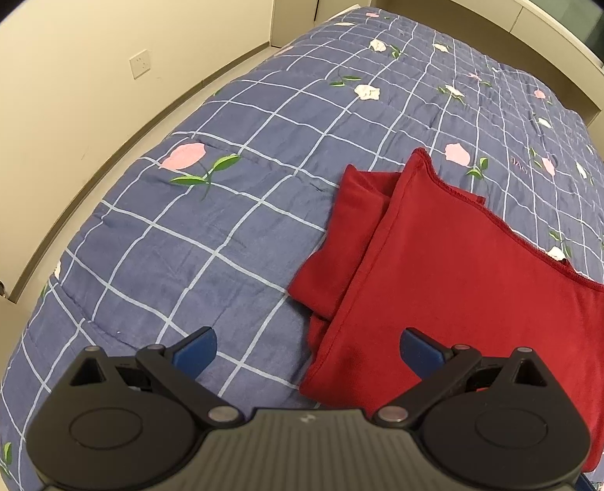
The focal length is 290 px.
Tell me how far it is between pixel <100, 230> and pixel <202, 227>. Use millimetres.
Straight line: 112 mm.

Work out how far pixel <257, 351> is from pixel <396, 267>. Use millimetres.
132 mm

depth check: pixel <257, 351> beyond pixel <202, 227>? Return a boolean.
false

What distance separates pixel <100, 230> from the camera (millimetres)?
That's 236 mm.

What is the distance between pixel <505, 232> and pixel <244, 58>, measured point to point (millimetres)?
Straight line: 1588 mm.

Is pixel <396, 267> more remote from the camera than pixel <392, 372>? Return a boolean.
true

